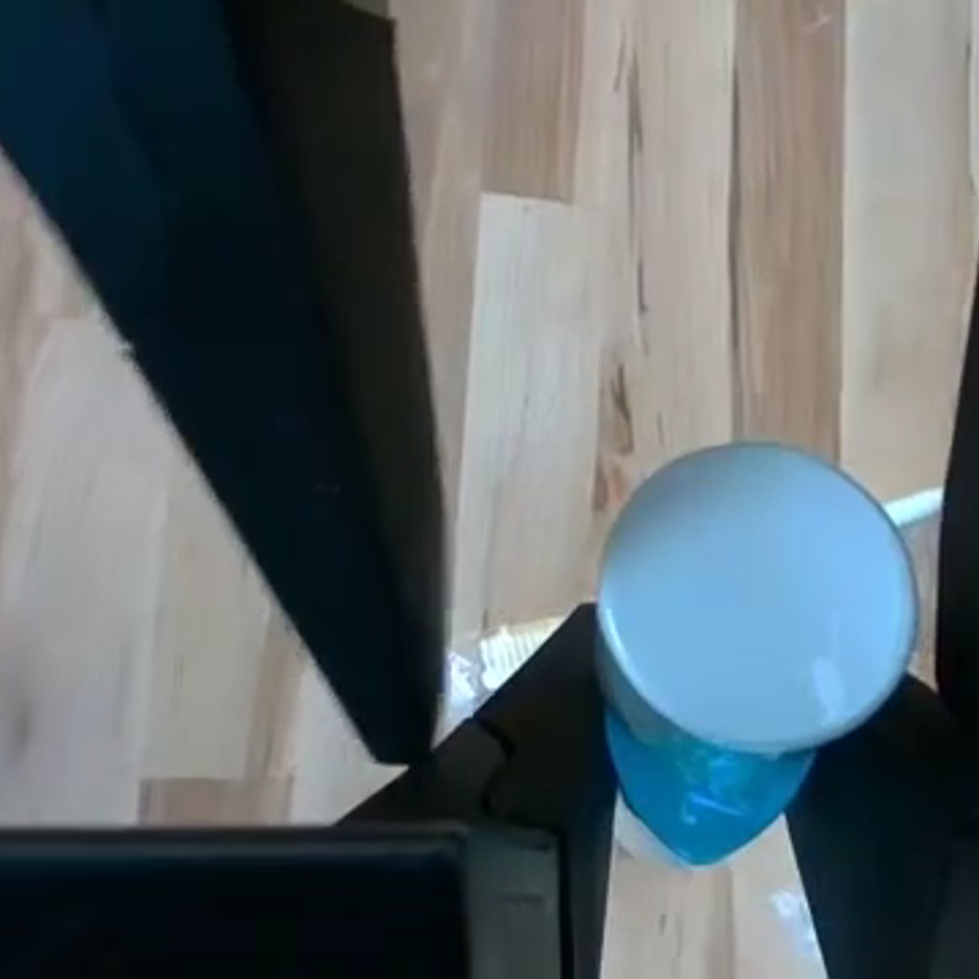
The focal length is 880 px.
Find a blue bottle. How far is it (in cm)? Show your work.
Pixel: (746, 637)
Opposite edges: (609, 530), (835, 739)
Size in the image = sqrt((835 - 609)^2 + (739 - 530)^2) = 308 px
Actual size ≈ 2.2 cm
Depth = focal length * actual size / size in the image = 880 * 2.2 / 308 = 6.3 cm
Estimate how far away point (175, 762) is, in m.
0.261
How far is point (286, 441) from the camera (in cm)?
5.1
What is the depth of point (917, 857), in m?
0.060
